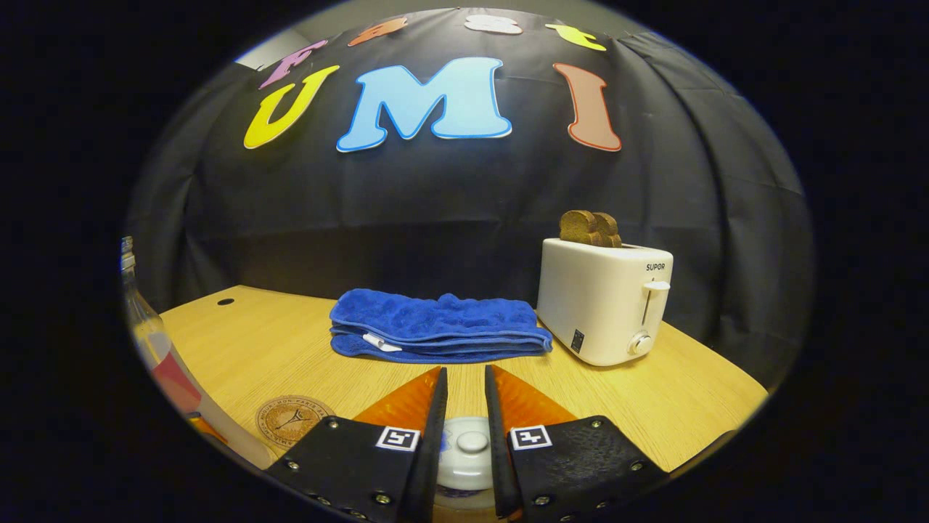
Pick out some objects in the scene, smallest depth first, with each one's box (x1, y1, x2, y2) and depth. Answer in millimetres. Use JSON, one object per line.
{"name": "white toaster", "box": [537, 238, 673, 366], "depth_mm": 212}
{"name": "brown bread slice", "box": [593, 212, 621, 248], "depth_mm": 281}
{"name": "blue towel", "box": [330, 289, 552, 363], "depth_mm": 296}
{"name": "brown bread slice", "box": [559, 210, 605, 246], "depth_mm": 304}

